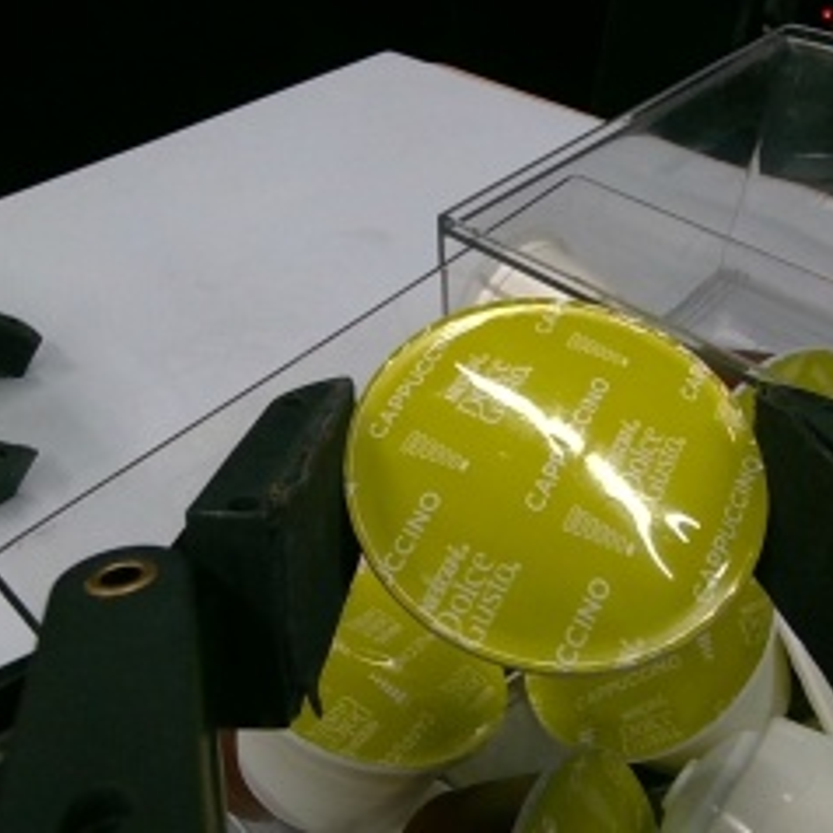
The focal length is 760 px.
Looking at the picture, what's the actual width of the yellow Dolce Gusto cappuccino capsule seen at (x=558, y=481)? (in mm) 47
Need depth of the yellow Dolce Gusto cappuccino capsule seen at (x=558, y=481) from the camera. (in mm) 83
